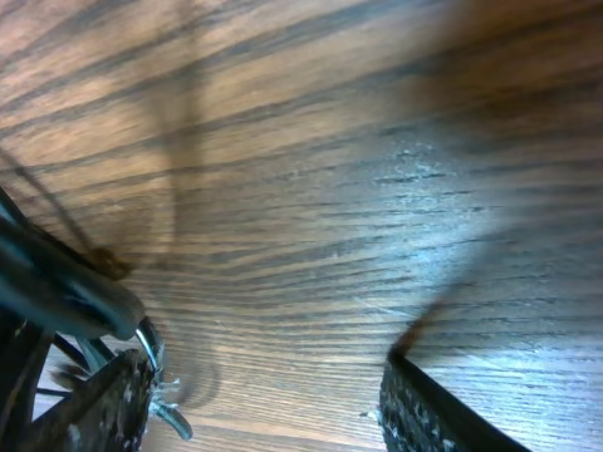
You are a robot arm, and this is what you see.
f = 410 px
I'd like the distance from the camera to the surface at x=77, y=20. The camera is 6.1 centimetres from the surface at x=77, y=20.
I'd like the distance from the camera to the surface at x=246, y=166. The camera is 7.1 centimetres from the surface at x=246, y=166.
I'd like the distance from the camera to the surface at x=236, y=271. The camera is 9.4 centimetres from the surface at x=236, y=271.
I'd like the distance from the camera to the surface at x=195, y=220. The camera is 8.6 centimetres from the surface at x=195, y=220.
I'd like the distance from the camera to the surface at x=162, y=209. The camera is 8.6 centimetres from the surface at x=162, y=209.
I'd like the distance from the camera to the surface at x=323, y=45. The camera is 5.3 centimetres from the surface at x=323, y=45.
